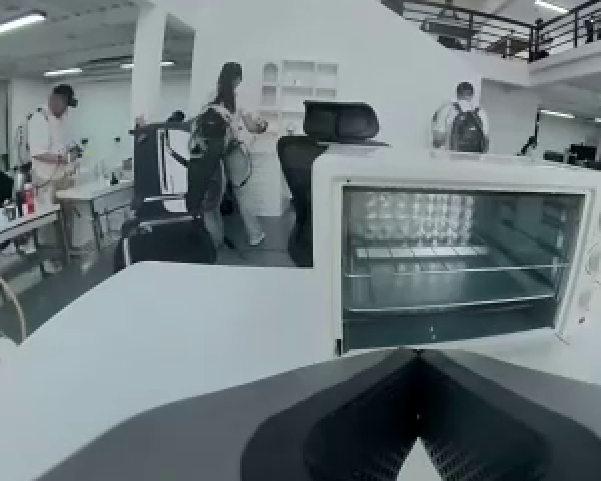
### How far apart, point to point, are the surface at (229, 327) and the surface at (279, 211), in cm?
369.5 centimetres.

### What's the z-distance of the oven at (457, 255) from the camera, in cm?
53.0 centimetres.

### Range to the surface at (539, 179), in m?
0.266 metres.

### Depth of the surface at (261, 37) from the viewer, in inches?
140.8 inches.

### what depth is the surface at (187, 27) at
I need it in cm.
366.3 centimetres.

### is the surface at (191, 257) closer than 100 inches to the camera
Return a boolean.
True

